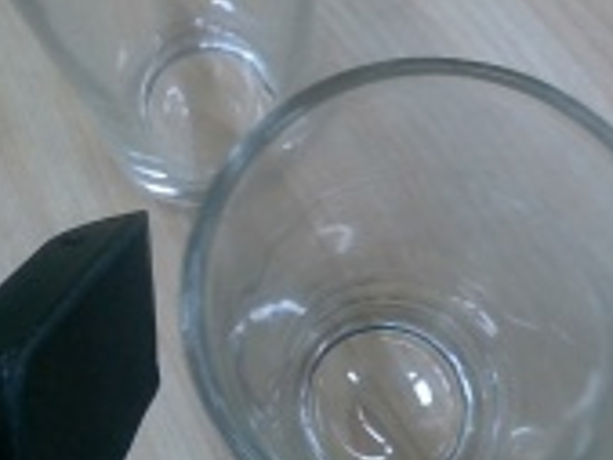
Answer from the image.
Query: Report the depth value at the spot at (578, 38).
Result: Relative to the camera, the spot at (578, 38) sits at a depth of 233 mm.
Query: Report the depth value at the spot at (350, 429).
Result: Relative to the camera, the spot at (350, 429) sits at a depth of 190 mm.
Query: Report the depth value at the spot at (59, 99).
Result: Relative to the camera, the spot at (59, 99) sits at a depth of 229 mm.
